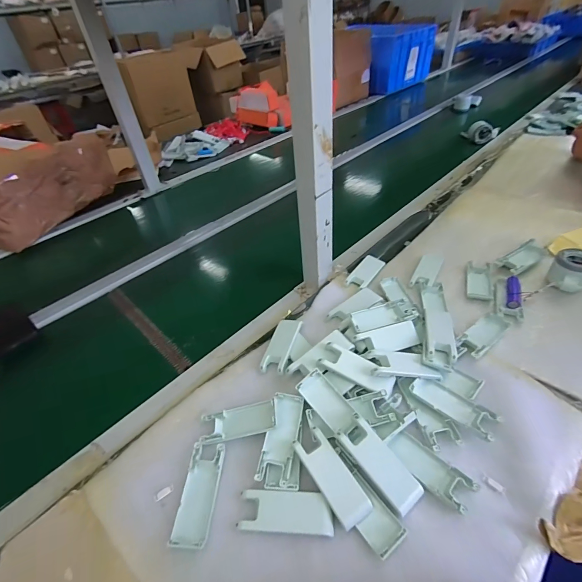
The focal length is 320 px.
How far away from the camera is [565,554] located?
305mm

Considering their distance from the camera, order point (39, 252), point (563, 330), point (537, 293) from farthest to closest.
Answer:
point (39, 252) > point (537, 293) > point (563, 330)

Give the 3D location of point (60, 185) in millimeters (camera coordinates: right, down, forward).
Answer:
(-582, -264, 813)

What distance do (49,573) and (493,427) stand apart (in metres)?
0.510

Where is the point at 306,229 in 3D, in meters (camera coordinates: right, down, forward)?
(0.025, -0.100, 0.539)

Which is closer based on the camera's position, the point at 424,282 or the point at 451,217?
the point at 424,282

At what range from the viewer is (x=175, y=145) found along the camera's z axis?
1.200 m

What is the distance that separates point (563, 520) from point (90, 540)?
494 millimetres

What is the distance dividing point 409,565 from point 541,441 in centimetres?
20.3

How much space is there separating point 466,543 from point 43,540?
44.6cm

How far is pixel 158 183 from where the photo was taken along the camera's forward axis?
1.001 m

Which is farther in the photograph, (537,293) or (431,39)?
(431,39)

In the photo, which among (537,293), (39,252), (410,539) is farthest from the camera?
(39,252)

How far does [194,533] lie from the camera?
33.6cm

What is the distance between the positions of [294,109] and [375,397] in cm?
38.5

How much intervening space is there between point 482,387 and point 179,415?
40.3cm

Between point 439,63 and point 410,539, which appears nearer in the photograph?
point 410,539

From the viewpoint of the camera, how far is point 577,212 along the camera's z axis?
71.4 centimetres

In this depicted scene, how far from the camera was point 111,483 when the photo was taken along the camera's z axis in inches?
15.14

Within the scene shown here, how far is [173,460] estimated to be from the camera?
395 millimetres

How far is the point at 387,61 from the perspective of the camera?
1577 millimetres

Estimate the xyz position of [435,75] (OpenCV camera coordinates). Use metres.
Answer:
(0.905, -1.349, 2.081)

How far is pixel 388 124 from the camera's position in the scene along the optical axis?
175.0 centimetres
